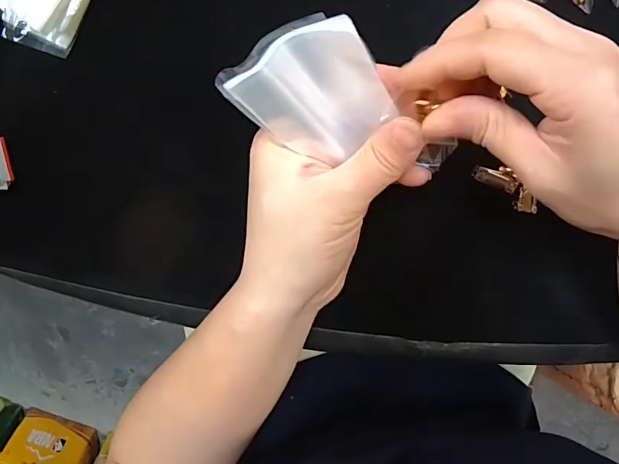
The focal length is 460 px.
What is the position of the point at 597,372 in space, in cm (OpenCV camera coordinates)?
(43.4, 23.5, 59.7)

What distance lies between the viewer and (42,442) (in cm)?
97.7

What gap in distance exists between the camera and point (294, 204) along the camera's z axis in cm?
20.7

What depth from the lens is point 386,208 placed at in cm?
28.1

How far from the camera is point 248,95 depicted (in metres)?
0.180

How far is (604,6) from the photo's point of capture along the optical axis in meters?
0.254

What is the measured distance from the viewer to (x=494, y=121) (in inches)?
6.62

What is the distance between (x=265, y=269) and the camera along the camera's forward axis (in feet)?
0.717

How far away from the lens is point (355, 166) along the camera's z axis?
0.672 ft

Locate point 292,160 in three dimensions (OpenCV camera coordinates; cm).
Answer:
(-0.8, -3.3, 21.2)

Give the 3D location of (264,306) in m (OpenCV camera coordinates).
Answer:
(-0.023, 0.036, 0.223)

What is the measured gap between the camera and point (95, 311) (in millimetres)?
1032
